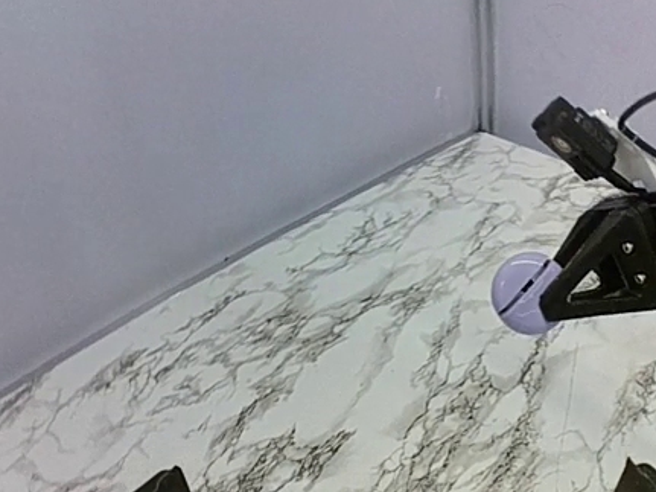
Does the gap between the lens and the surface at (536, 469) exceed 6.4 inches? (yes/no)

Yes

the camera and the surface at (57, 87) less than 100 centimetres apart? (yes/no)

Yes

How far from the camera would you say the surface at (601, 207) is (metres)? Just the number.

0.302

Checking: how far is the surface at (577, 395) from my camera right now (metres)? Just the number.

0.424

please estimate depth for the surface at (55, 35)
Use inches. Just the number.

18.9

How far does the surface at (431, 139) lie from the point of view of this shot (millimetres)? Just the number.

871

